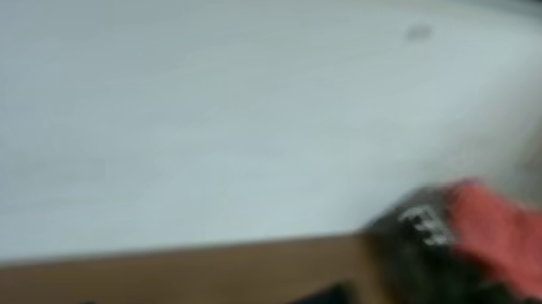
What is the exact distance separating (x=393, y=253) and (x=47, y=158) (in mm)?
475

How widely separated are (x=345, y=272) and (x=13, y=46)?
477 mm

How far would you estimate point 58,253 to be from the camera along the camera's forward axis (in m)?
0.53

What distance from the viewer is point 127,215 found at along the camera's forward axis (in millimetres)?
534

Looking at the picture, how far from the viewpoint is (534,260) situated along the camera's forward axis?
1.729 feet

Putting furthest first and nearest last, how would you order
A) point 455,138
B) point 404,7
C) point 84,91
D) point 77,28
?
point 455,138 > point 404,7 > point 84,91 > point 77,28

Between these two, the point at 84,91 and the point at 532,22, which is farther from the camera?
the point at 532,22

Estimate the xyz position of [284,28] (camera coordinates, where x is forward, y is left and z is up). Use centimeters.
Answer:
(45.6, -1.5, 13.1)

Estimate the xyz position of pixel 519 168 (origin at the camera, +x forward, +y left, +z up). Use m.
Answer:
(0.747, -0.463, -0.031)

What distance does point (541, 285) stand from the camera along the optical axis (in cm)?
50.7

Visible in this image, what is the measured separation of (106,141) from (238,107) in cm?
14.5

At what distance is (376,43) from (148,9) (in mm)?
256

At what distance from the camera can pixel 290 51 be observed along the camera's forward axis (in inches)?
18.65

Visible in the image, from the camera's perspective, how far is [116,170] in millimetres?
494

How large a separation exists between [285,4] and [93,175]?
0.28 meters

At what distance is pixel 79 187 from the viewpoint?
0.49 metres

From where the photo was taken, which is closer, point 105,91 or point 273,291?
point 105,91

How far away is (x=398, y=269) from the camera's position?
0.61 metres

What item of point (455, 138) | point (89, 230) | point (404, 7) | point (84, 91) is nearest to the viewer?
point (84, 91)

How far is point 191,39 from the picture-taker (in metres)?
0.43

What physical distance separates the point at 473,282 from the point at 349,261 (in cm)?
18.0

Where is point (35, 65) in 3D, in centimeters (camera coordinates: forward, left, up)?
(40.8, 21.1, 7.7)

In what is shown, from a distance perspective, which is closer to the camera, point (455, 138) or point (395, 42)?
point (395, 42)
